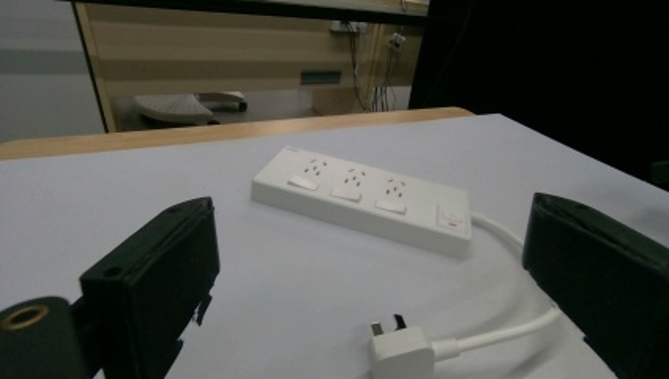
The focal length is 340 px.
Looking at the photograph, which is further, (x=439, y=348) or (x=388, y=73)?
(x=388, y=73)

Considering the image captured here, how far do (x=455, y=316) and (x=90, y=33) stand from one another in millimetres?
1418

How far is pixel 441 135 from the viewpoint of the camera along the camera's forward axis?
1.841 feet

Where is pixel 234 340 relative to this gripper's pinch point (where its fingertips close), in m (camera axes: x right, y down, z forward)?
(-0.075, 0.090, 0.108)

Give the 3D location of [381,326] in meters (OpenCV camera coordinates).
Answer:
(0.033, 0.098, 0.245)

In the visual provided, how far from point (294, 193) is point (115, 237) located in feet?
0.51

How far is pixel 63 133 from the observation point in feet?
4.10

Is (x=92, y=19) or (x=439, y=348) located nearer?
(x=439, y=348)

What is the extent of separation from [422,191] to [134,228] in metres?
0.27

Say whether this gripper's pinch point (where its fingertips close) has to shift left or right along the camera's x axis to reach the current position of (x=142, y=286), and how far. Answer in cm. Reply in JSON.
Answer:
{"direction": "left", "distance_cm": 4.4}

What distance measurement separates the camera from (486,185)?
43.8 cm

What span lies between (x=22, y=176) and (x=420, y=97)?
1.52 m

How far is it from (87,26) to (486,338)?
4.751 feet

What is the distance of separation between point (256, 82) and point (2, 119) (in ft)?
2.91

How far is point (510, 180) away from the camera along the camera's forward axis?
45.7cm

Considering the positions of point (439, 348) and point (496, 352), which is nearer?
point (439, 348)

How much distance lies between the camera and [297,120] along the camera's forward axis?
0.59 meters

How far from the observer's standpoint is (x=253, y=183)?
0.34 m

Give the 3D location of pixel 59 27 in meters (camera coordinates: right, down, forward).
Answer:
(-0.882, -0.518, 1.087)

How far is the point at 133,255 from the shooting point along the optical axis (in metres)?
0.07

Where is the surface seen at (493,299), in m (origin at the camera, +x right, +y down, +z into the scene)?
(0.129, 0.090, 0.279)

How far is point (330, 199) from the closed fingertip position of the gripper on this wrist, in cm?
21.1

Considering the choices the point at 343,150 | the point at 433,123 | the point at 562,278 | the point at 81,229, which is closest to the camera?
the point at 562,278

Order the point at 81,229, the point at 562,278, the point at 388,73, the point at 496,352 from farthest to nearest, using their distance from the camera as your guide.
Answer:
the point at 388,73 → the point at 81,229 → the point at 496,352 → the point at 562,278

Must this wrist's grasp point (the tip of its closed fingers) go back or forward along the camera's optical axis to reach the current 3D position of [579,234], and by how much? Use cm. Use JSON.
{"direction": "back", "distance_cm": 3.8}

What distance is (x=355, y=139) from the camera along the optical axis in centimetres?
50.2

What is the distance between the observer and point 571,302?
0.08 m
